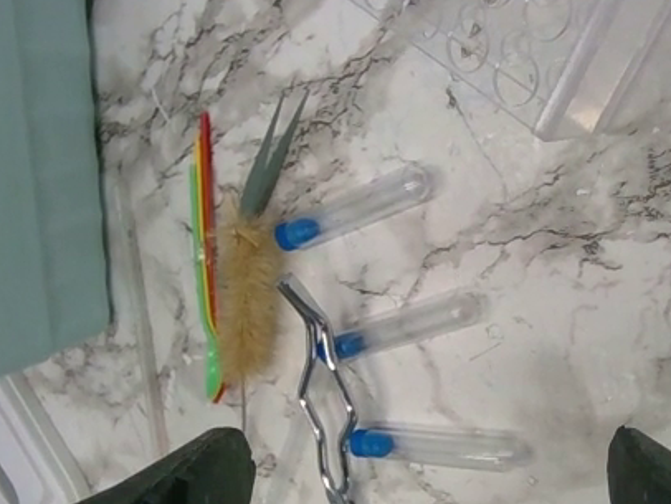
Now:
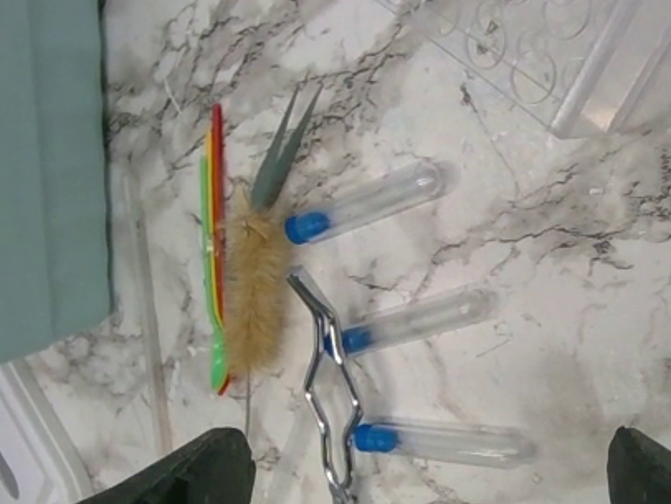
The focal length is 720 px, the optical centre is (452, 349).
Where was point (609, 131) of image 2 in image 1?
[594, 131]
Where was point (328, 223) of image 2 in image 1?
[317, 229]
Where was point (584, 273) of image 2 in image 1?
[574, 274]
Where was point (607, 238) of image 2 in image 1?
[596, 239]
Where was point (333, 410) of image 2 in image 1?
[327, 416]
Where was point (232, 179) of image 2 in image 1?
[221, 187]
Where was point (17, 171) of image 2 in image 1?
[7, 183]
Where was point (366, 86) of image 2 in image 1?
[352, 91]
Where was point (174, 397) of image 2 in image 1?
[170, 406]
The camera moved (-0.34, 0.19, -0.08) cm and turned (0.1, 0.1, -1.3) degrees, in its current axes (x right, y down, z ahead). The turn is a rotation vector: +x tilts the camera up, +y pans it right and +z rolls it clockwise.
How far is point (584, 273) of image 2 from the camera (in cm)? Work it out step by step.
In image 1: (574, 274)
Lens distortion: small
Without the rotation = (574, 274) rotated by (-0.1, -0.1, 1.3) degrees = (574, 278)
Disparity in x = 574 - 584 = -10 px
Pixels from centre = 574 - 452 = 122 px
Depth = (focal length · move right - pixels from centre · move ahead) / disparity = (720 · (-0.34) - 122 · (-0.08)) / (-10) = (-244.8 - (-9.76)) / (-10) = -235.04 / (-10) = 23.5 cm
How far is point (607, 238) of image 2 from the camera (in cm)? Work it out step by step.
In image 1: (596, 239)
Lens distortion: small
Without the rotation = (596, 239) rotated by (-0.1, -0.1, 1.3) degrees = (597, 244)
Disparity in x = 597 - 607 = -10 px
Pixels from centre = 597 - 452 = 145 px
Depth = (focal length · move right - pixels from centre · move ahead) / disparity = (720 · (-0.34) - 145 · (-0.08)) / (-10) = (-244.8 - (-11.6)) / (-10) = -233.2 / (-10) = 23.3 cm
